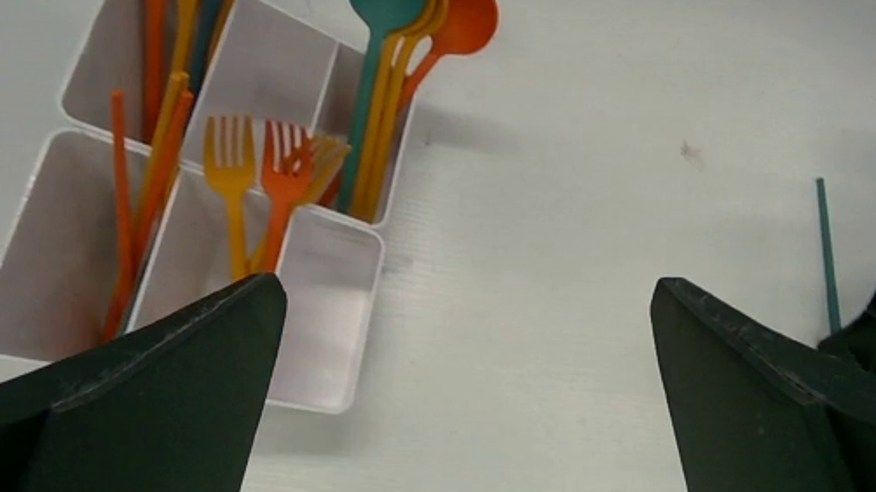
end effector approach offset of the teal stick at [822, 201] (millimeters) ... 249
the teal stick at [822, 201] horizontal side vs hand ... right
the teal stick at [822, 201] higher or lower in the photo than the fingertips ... higher
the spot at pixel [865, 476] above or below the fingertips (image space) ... below
